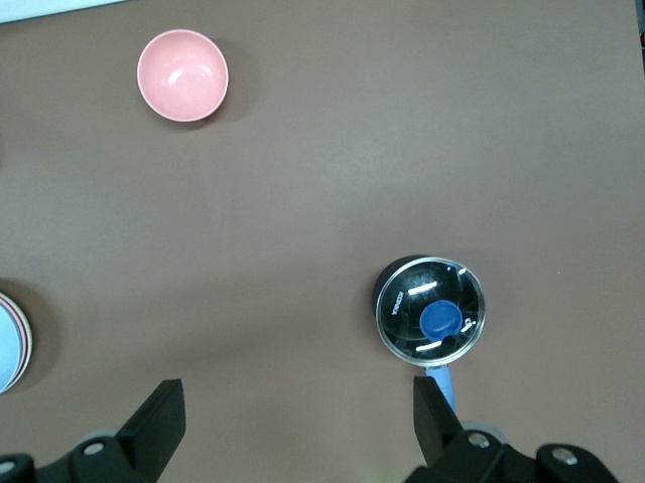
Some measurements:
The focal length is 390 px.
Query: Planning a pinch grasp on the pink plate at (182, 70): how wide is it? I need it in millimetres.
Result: 136 millimetres
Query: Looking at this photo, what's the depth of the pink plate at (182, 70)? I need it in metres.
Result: 0.622 metres
